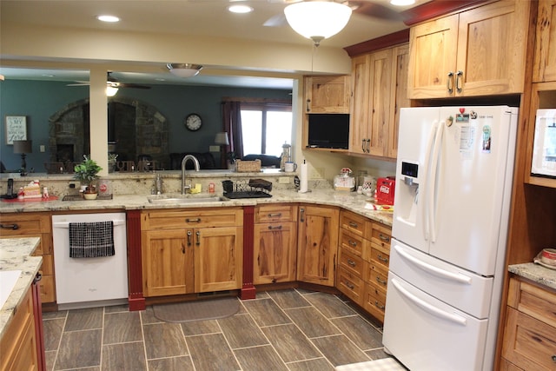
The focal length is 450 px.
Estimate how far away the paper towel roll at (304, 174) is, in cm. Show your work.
Edge pixels: (304, 159), (303, 193)
True size ≈ 32.7 cm
Apparent size = sqrt((304 - 303)^2 + (193 - 159)^2) = 34 px
Depth = focal length * true size / apparent size = 450 * 32.7 / 34 = 432.8 cm
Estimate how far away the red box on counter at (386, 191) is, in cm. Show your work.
Edge pixels: (385, 177), (385, 205)
True size ≈ 24.2 cm
Apparent size = 205 - 177 = 28 px
Depth = focal length * true size / apparent size = 450 * 24.2 / 28 = 388.9 cm
